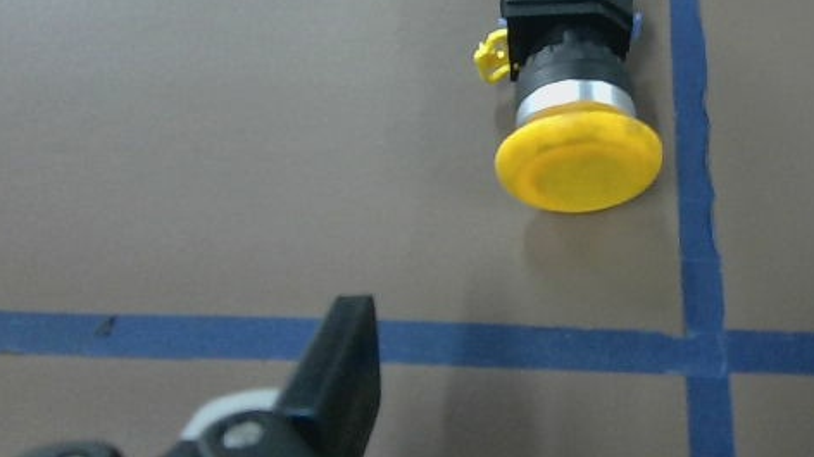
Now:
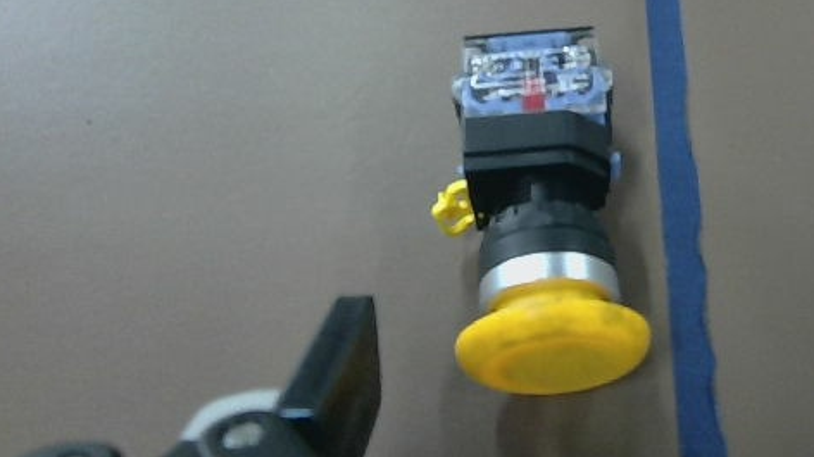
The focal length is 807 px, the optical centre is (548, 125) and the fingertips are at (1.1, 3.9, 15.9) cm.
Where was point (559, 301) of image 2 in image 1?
[589, 113]
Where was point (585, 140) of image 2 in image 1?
out of view
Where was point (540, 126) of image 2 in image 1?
out of view
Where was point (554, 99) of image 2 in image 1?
out of view
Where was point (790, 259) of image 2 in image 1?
[784, 117]
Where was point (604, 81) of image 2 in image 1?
out of view
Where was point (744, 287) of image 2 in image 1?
[742, 137]
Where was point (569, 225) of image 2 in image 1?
[598, 60]
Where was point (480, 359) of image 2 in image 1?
[517, 166]
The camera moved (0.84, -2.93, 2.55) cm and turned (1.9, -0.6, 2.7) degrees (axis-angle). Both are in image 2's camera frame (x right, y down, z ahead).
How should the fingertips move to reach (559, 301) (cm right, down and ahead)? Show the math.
In image 1: (589, 113)
Lens distortion: small
Without the rotation = (589, 113) rotated by (-1.9, 0.6, -2.7) degrees = (597, 138)
Disparity in y = 138 − 301 = -163 px
Pixels from centre = 138 − 125 = 13 px
Depth = (focal length × move down − pixels from centre × move ahead) ÷ disparity = (807 × (-2.93) − 13 × 2.55) ÷ (-163) = (-2364.51 − 33.15) ÷ (-163) = -2397.66 ÷ (-163) = 14.7 cm
Right of the camera = (x − centre x) × depth ÷ focal length = (559 − 548) × 14.7 ÷ 807 = 0.2 cm
Down from the camera = (y − centre y) × depth ÷ focal length = (301 − 125) × 14.7 ÷ 807 = 3.2 cm
From the fingertips = (right, down, depth) − fingertips = (0.2, 3.2, 14.7) − (1.1, 3.9, 15.9) = (-0.9, -0.7, -1.2) cm
If I closed now, would that point be between the fingertips? yes
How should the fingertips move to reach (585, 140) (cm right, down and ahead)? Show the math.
In image 1: out of view, so can't triangulate
Estimated depth ≈ 17.5 cm
Right of the camera = (x − centre x) × depth ÷ focal length = (585 − 548) × 17.5 ÷ 807 = 0.8 cm
Down from the camera = (y − centre y) × depth ÷ focal length = (140 − 125) × 17.5 ÷ 807 = 0.3 cm
From the fingertips = (right, down, depth) − fingertips = (0.8, 0.3, 17.5) − (1.1, 3.9, 15.9) = (-0.3, -3.6, 1.6) cm
If I closed now, would that point be between the fingertips? no
